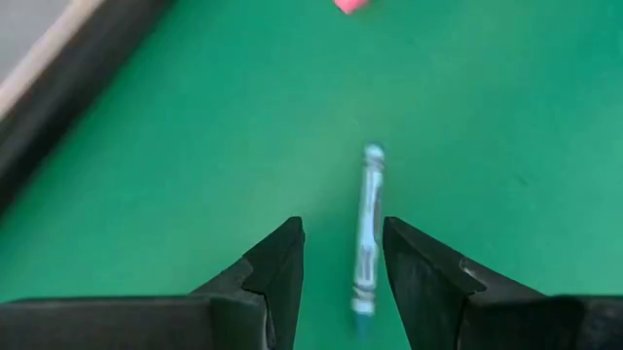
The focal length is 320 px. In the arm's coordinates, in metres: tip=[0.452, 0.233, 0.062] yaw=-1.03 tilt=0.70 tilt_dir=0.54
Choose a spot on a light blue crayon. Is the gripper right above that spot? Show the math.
Light blue crayon: at (368, 228)
Where the gripper would land: (334, 250)
Error right in the picture ≈ 0.016 m
Error up in the picture ≈ 0.010 m
Picture right, in the arm's axes = (cos(yaw), sin(yaw)) = (cos(-1.03), sin(-1.03)) = (0.515, -0.857)
Picture up, in the arm's axes = (-sin(yaw), cos(yaw)) = (0.857, 0.515)
Move = error right · picture right + error up · picture up = 0.016 · (0.515, -0.857) + 0.010 · (0.857, 0.515) = (0.017, -0.009) m
Goal = tip + move = (0.452, 0.233) + (0.017, -0.009) = (0.469, 0.224) m
Length of the move = √(0.017² + (-0.009)²) = 0.019 m
Lined up (within 0.02 m)? 0.019 < 0.02, so yes
